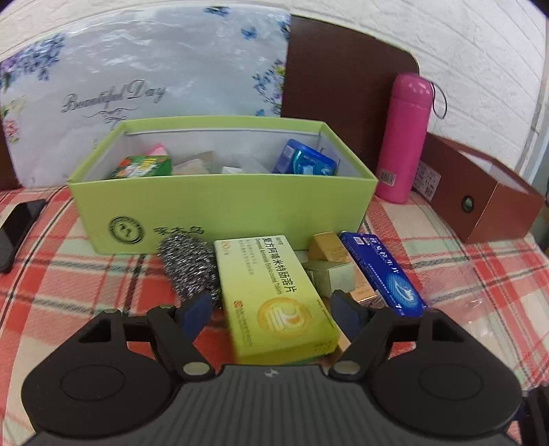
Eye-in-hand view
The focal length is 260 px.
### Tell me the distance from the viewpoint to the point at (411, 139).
Roughly 307 mm.

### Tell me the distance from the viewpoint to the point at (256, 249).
Roughly 217 mm.

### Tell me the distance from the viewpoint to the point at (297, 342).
Roughly 142 mm.

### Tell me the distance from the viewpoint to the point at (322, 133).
Roughly 330 mm.

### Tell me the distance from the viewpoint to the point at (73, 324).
Roughly 160 mm.

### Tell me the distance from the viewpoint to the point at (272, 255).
Roughly 213 mm.

